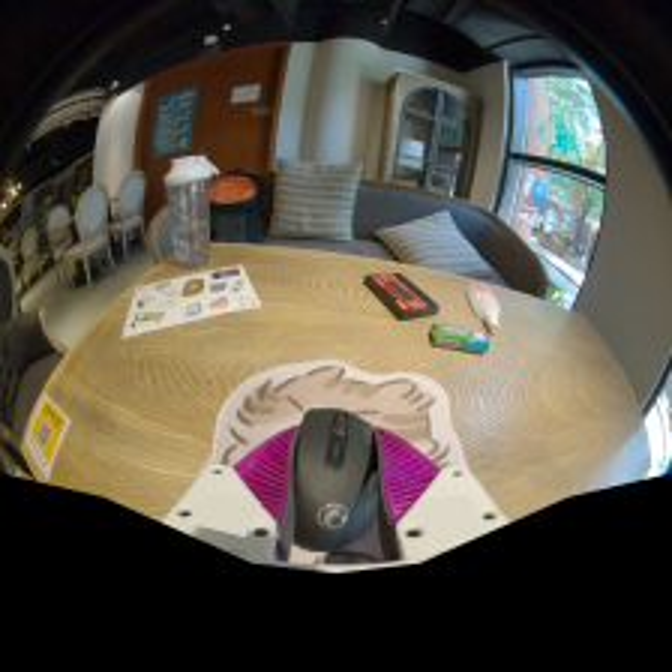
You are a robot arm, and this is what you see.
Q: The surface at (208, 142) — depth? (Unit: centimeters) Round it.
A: 200 centimeters.
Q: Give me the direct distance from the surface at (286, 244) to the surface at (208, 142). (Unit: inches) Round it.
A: 87 inches.
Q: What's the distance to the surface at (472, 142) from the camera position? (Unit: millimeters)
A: 1638 millimeters.
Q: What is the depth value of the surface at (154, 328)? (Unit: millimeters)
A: 304 millimeters.
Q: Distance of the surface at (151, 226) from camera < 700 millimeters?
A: No.
